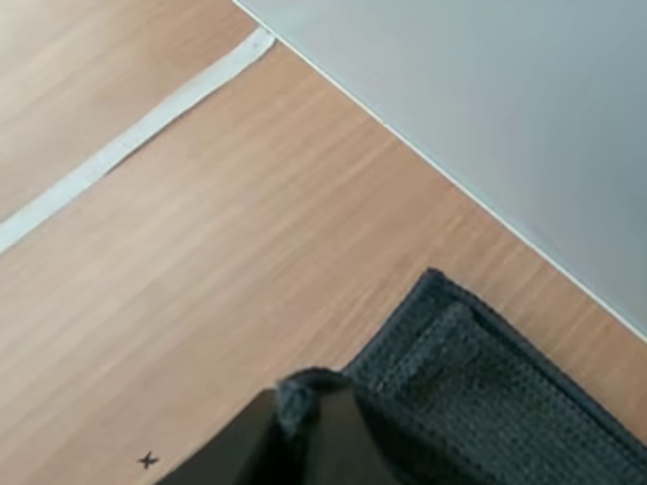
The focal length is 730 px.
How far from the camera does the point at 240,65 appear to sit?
10.58 inches

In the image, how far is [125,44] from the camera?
0.292m

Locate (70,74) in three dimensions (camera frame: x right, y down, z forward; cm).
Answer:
(-9.8, -6.6, 29.3)

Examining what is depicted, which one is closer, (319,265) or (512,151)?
(512,151)

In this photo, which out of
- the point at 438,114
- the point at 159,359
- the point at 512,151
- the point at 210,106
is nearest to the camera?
the point at 512,151

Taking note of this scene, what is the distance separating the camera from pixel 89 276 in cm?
23.9

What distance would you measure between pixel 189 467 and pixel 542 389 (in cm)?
10.9

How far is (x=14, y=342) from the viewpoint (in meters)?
0.234

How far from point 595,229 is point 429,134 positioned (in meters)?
0.064

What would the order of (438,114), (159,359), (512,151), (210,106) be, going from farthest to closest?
(210,106)
(159,359)
(438,114)
(512,151)

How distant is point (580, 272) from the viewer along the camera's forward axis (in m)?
0.186

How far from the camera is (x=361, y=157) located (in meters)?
0.232

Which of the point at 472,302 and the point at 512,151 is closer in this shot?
the point at 512,151

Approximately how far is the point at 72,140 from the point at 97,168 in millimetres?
20

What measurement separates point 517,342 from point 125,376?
112mm

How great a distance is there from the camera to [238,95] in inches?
10.29

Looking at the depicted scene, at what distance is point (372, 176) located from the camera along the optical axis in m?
0.227

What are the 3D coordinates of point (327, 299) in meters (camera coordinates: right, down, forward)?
(0.001, 0.016, 0.210)

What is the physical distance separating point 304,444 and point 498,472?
0.088 meters

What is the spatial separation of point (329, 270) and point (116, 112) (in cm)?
11.3

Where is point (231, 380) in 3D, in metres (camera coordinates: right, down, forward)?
(-0.025, 0.038, 0.206)

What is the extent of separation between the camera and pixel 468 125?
179 millimetres

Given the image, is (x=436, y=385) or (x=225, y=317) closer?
(x=436, y=385)
